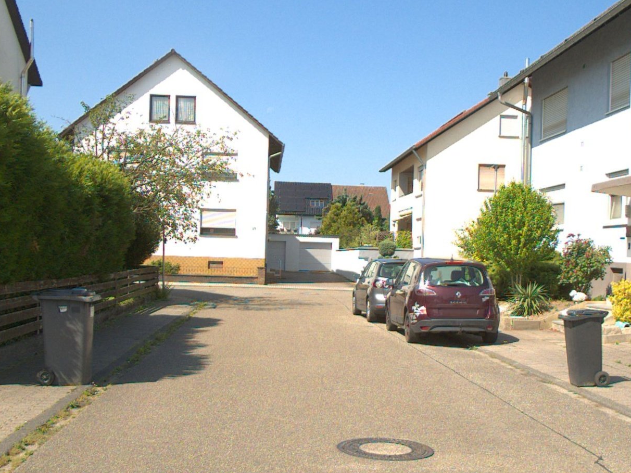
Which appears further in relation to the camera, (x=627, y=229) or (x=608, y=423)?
(x=627, y=229)

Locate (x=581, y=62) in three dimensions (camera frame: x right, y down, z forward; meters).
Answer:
(7.66, -4.79, 24.38)

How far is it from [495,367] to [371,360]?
1.90 metres

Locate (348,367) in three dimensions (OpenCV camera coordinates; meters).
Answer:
(0.46, 1.75, 11.78)

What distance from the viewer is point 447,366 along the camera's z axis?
12.6m

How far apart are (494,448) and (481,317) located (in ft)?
29.3

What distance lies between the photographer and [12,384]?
9485 mm

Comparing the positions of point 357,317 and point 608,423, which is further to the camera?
point 357,317

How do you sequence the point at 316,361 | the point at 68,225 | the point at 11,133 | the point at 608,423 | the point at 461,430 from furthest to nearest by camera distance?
the point at 68,225
the point at 316,361
the point at 11,133
the point at 608,423
the point at 461,430

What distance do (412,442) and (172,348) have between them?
7.45 metres

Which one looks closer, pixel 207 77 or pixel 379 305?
pixel 379 305

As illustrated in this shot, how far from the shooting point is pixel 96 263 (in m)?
16.6

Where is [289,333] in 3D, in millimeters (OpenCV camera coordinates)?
(-514, 1857, 16838)

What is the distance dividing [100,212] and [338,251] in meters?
46.7

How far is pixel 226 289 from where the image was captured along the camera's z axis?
115ft

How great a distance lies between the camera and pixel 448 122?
44338 mm

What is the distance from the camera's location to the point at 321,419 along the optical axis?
7952mm

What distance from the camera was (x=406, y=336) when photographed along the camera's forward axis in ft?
56.2

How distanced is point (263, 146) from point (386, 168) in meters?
14.4

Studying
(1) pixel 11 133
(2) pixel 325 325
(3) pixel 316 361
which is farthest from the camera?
(2) pixel 325 325

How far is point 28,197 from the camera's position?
10950 mm

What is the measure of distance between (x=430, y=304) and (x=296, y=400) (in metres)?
7.39

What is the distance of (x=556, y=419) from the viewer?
8.61m
